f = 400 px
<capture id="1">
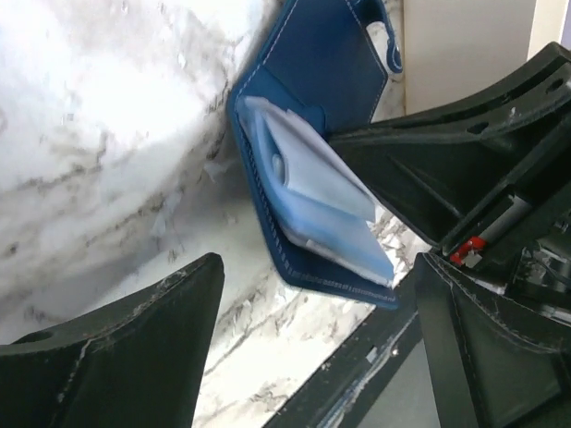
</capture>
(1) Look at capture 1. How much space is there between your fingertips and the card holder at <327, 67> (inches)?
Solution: About 4.0 in
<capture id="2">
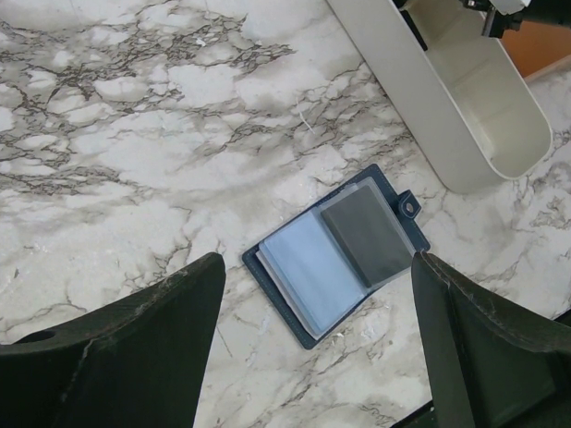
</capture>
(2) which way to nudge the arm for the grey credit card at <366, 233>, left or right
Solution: Right
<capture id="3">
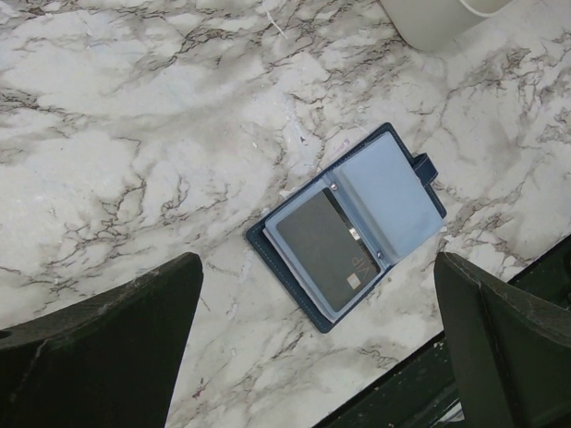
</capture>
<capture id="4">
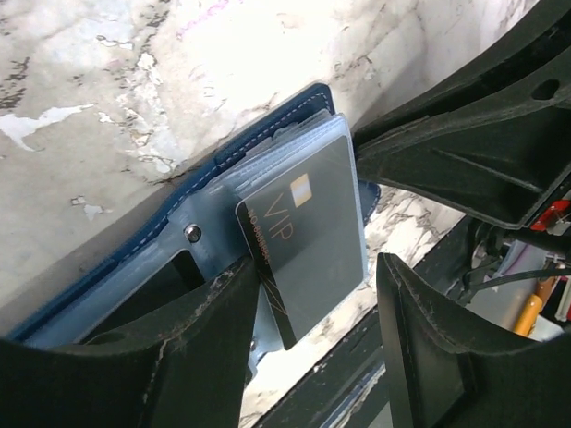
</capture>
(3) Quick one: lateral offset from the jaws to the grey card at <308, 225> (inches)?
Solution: 0.2 in to the left
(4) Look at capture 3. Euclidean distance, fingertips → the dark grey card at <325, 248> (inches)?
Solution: About 6.5 in
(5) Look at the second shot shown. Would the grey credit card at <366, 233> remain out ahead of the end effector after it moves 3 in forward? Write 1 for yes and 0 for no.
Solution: 1
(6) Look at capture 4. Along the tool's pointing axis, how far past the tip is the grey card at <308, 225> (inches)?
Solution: About 0.6 in
